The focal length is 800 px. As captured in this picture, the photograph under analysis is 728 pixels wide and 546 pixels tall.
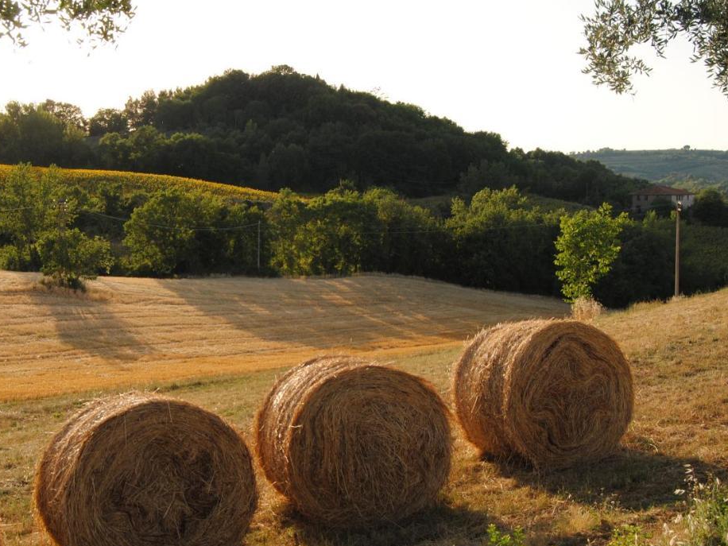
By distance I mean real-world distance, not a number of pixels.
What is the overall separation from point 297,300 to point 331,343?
34.0 ft

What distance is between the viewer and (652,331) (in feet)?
56.7

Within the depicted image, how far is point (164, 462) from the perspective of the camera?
743 centimetres

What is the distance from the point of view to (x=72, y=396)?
18.6 metres

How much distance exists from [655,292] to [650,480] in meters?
56.8

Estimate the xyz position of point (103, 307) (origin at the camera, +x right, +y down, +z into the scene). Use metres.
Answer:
(-13.01, 1.71, 39.27)

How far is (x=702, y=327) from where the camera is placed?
659 inches

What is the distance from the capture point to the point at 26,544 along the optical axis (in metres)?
7.81

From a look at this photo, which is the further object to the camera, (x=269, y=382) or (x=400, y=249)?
(x=400, y=249)

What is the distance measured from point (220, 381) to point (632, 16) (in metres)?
14.8

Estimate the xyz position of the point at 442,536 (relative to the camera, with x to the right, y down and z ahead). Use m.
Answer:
(0.80, 2.71, 8.32)

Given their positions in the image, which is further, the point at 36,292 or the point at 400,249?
the point at 400,249

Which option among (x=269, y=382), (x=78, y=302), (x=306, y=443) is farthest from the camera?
(x=78, y=302)

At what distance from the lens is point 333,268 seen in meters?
61.1

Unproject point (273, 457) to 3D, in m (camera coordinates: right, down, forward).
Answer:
(-1.00, 2.04, 8.79)

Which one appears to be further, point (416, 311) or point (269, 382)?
point (416, 311)

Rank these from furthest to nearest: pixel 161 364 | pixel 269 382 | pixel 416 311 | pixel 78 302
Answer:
1. pixel 416 311
2. pixel 78 302
3. pixel 161 364
4. pixel 269 382

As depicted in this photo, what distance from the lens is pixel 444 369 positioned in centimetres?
1784

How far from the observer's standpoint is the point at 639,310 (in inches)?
931

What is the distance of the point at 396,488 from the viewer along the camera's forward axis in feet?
29.0

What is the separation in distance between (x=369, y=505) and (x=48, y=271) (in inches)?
1438

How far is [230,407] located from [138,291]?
100 ft

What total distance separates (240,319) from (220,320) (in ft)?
4.25
